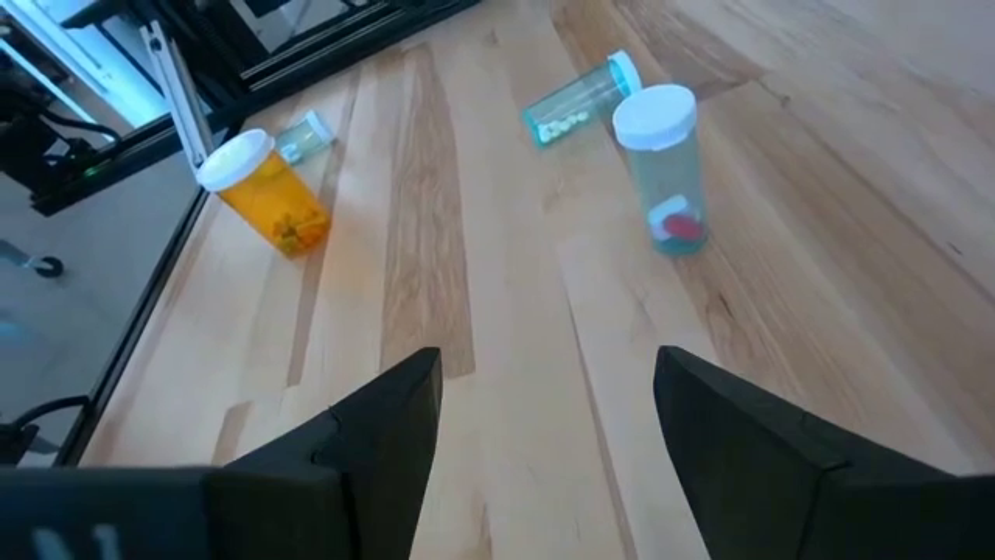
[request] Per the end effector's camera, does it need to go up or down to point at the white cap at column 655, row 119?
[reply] Up, in the camera frame.
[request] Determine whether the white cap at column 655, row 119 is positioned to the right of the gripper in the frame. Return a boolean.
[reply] True
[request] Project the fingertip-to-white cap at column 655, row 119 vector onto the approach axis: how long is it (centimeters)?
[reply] About 7.7 cm, forward only.
